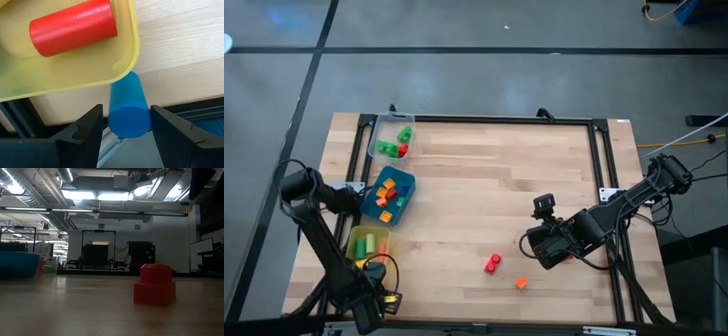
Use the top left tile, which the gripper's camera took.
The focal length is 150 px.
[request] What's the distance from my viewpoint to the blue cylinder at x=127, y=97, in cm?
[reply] 10.4 cm
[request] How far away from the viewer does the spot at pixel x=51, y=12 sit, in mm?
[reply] 125 mm
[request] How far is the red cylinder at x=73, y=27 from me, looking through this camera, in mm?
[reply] 104 mm
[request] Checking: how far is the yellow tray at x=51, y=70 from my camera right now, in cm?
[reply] 11.0 cm
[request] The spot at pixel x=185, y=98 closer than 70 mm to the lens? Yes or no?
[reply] no
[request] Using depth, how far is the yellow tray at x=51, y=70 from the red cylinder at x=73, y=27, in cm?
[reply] 3.4 cm
